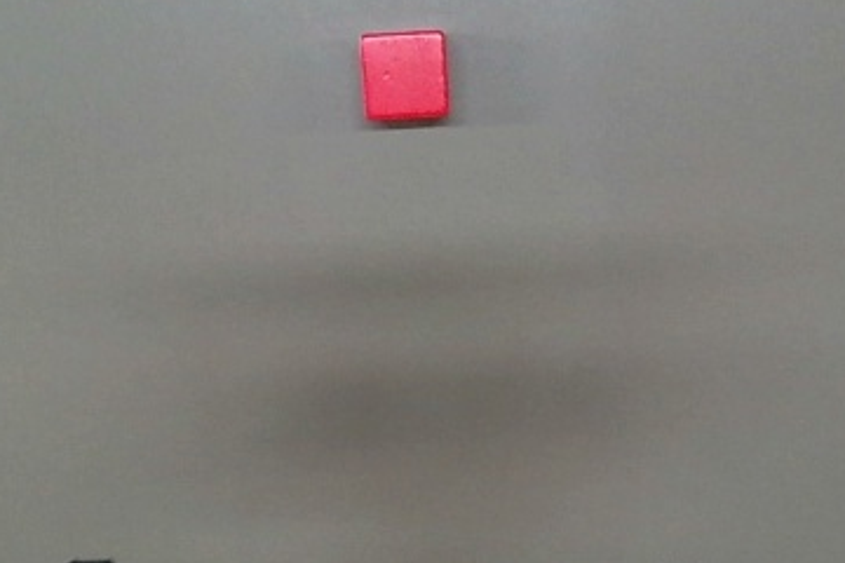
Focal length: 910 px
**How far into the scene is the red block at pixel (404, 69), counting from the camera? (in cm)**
Around 52.5 cm.

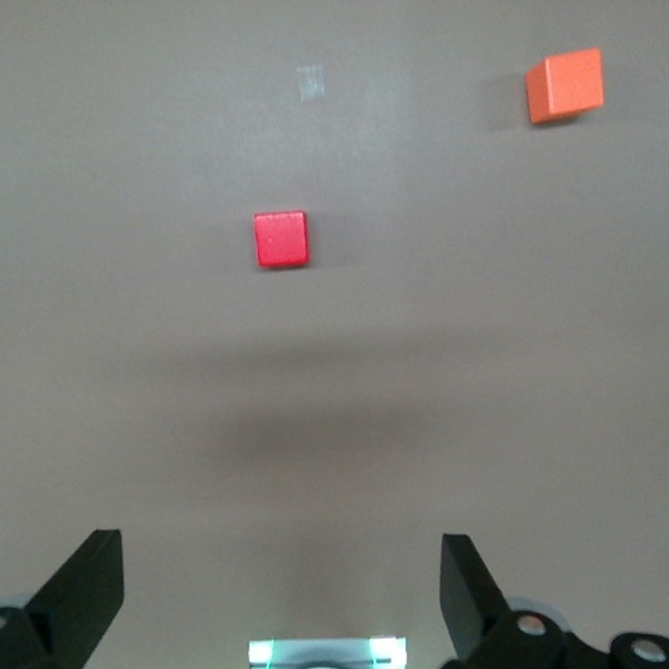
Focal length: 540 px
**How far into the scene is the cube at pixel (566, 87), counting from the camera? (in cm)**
Around 48.7 cm.

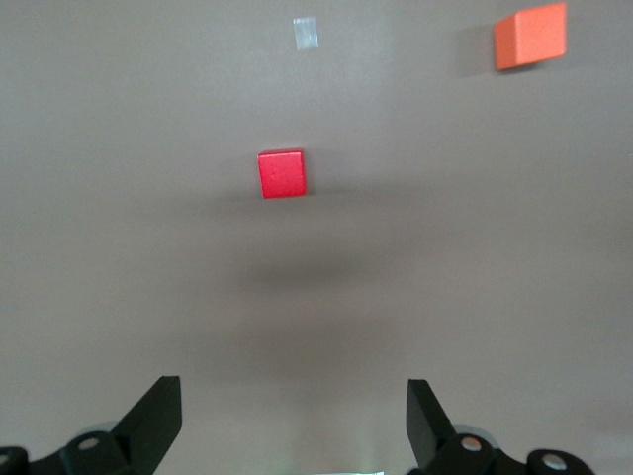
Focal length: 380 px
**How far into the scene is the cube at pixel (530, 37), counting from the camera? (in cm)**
Around 38.9 cm.

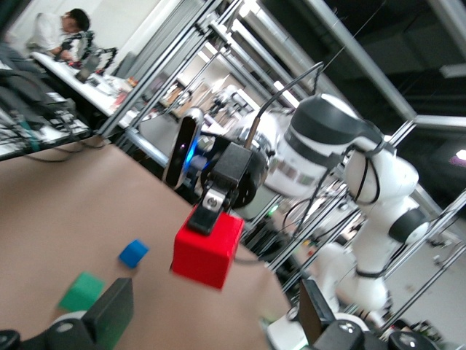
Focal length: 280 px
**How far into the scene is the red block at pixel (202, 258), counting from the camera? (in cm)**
Around 31.7 cm.

